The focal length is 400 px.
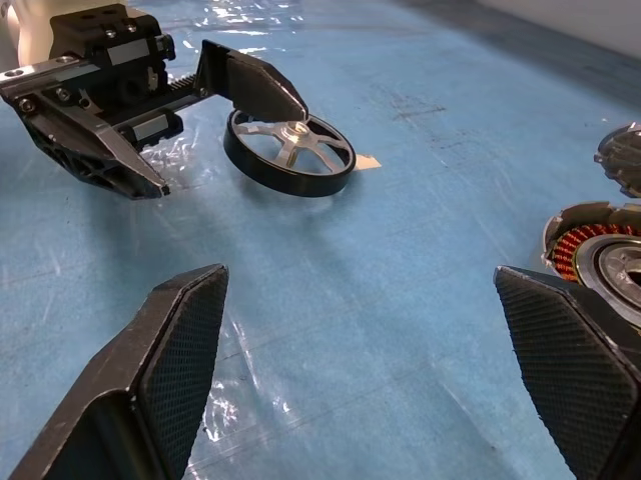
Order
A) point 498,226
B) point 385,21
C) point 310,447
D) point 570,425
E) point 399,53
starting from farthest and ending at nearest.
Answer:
point 385,21
point 399,53
point 498,226
point 310,447
point 570,425

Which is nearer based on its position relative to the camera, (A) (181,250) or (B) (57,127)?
(B) (57,127)

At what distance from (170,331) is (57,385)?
0.383ft

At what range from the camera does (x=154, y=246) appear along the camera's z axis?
0.204m

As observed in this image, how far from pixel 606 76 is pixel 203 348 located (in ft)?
1.804

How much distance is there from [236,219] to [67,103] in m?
0.097

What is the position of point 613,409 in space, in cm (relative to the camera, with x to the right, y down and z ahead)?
(4.7, 2.6, 6.2)

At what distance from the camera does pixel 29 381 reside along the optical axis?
15.0 cm

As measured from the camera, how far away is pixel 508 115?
0.356 meters

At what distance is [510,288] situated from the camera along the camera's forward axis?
0.313 feet

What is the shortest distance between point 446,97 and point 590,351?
354mm

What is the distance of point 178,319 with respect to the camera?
0.235 ft

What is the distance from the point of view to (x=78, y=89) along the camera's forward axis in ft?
0.529

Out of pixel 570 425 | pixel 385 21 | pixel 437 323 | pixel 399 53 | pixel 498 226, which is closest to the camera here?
pixel 570 425

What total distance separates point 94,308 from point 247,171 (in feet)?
0.348

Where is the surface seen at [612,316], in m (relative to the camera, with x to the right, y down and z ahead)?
(0.052, 0.013, 0.070)

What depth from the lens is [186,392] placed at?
0.241ft

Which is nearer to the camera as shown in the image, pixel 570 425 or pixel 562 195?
pixel 570 425

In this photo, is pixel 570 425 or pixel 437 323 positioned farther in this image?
pixel 437 323

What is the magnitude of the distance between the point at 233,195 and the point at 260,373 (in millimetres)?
117

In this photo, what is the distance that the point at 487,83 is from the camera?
40.9cm

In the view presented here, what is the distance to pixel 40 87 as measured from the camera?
0.150 meters

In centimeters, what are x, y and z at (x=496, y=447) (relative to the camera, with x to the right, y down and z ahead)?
(6.4, 7.4, 14.2)
